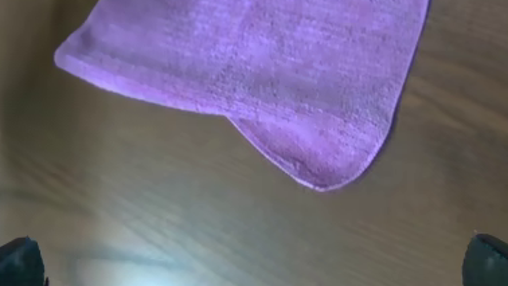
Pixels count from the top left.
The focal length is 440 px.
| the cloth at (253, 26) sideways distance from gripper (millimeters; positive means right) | +3 |
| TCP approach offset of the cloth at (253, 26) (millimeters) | 317 |
